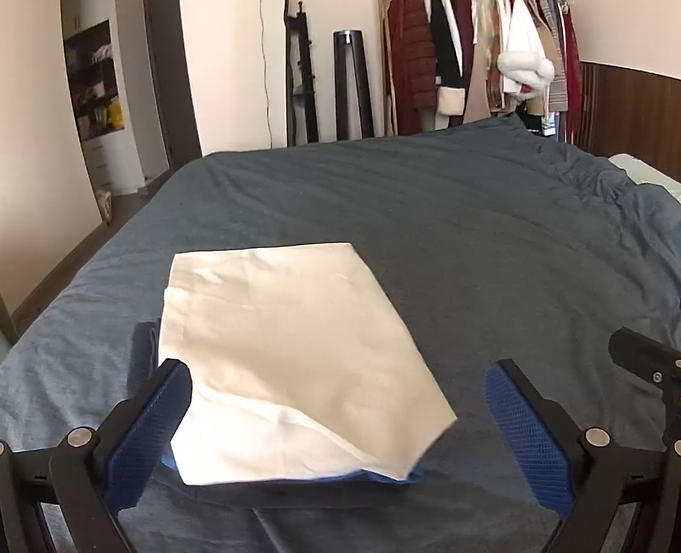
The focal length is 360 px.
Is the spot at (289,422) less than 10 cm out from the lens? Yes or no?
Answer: No.
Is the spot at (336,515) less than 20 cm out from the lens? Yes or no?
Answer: No.
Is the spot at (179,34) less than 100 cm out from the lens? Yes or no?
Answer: No.
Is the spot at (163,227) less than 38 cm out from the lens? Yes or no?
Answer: No.
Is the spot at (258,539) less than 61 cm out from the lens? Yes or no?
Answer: Yes.
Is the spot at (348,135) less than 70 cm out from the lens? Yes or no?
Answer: No.
